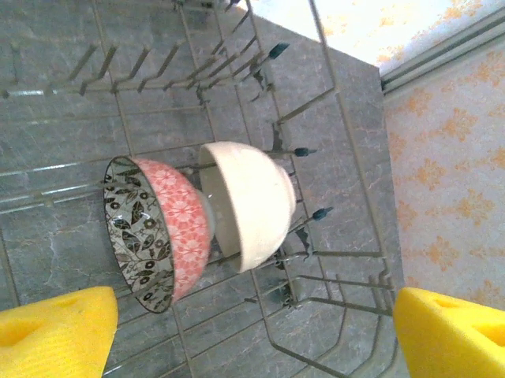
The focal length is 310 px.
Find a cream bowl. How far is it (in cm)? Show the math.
Location: (256, 201)
Edge pixels: (234, 142), (267, 259)
Size in pixels = √((267 - 234)² + (259 - 142)²) = 122 px
True size ≈ 9.9 cm
Depth = focal length · true size / size in pixels = 310 · 9.9 / 122 = 25.2 cm
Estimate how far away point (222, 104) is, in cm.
39.2
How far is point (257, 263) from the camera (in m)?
0.252
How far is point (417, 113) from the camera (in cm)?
58.5
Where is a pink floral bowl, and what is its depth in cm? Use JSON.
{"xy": [170, 236], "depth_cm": 18.2}
